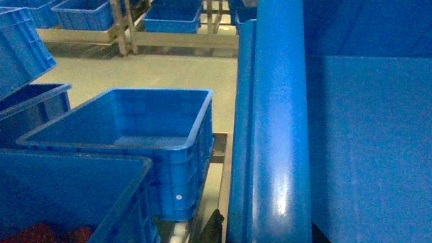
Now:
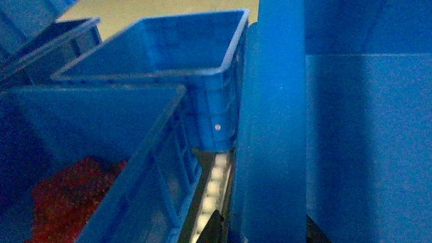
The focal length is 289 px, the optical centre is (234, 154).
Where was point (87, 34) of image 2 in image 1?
[56, 98]
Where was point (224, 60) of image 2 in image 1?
[189, 138]
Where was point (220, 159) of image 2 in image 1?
[179, 228]
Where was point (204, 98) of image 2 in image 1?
[168, 170]
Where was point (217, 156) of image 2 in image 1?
[176, 225]
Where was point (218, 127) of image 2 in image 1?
[179, 197]
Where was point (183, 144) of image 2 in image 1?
[145, 214]
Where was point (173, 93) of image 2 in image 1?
[140, 165]
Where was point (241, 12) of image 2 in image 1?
[206, 92]
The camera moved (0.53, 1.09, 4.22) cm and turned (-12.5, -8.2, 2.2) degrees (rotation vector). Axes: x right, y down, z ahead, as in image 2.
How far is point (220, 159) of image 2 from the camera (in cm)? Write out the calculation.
In image 1: (179, 228)
Lens distortion: small
Corrected for the turn = (179, 228) rotated by (12.5, 8.2, -2.2) degrees = (224, 164)
Parallax in y = 164 - 159 = 5 px, too small to triangulate
Depth by eye ~ 55.0 cm
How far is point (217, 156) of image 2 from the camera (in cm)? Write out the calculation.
In image 1: (176, 225)
Lens distortion: small
Corrected for the turn = (176, 225) rotated by (12.5, 8.2, -2.2) degrees = (221, 161)
Parallax in y = 161 - 156 = 5 px, too small to triangulate
Depth by eye ~ 55.4 cm
